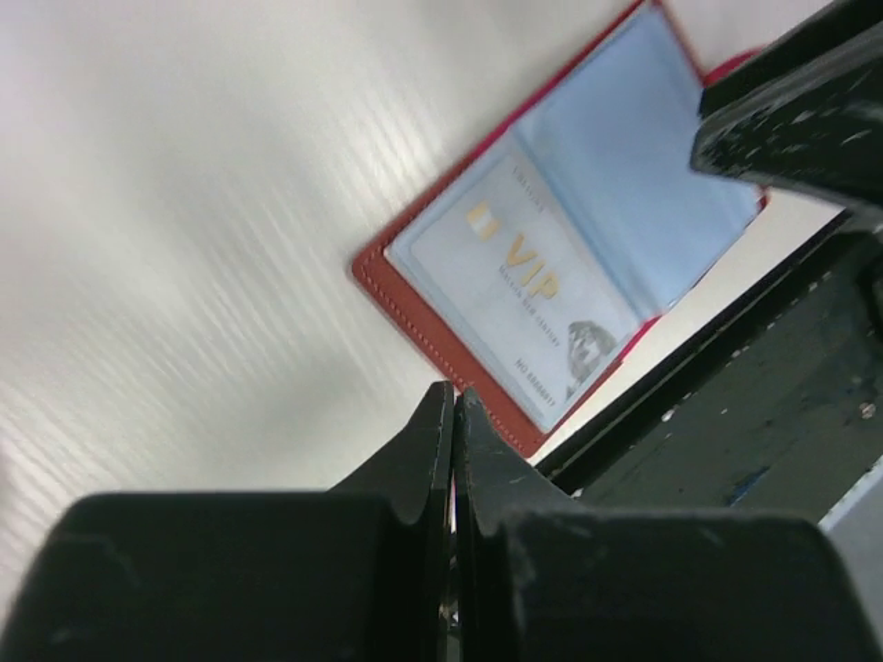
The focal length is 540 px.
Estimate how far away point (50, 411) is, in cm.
15.5
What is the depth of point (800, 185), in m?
0.139
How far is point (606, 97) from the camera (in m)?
0.203
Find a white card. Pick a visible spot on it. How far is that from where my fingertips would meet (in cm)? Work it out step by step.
Where the fingertips would meet: pixel (452, 401), depth ~ 14.9 cm
White card: pixel (494, 255), depth ~ 19.4 cm
Forward = object depth - fingertip depth = 19.4 - 14.9 = 4.5 cm
Right of the fingertips ~ 1.6 cm
Down from the fingertips ~ -4.7 cm
Distance = sqrt(forward**2 + right**2 + down**2) = sqrt(4.5**2 + 1.6**2 + (-4.7)**2) = 6.7 cm
